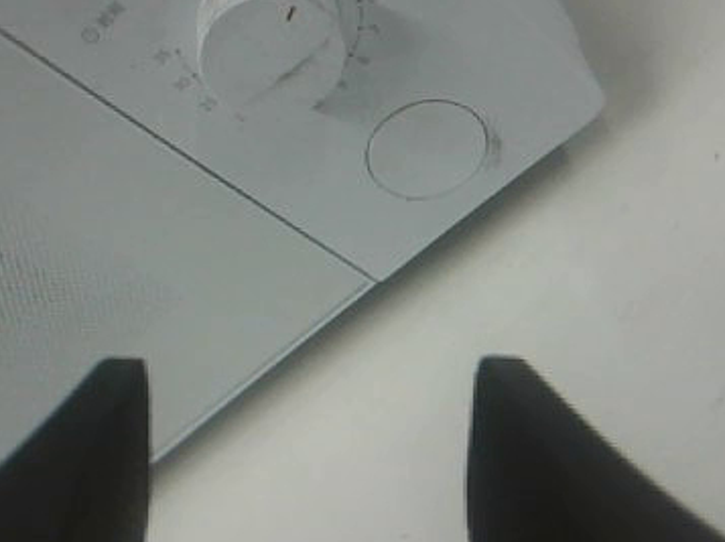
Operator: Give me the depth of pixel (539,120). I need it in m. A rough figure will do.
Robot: 0.29 m
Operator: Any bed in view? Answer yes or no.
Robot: no
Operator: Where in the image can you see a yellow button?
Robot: yellow button not found
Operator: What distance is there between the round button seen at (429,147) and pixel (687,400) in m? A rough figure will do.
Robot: 0.10 m
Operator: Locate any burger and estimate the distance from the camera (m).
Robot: not in the image
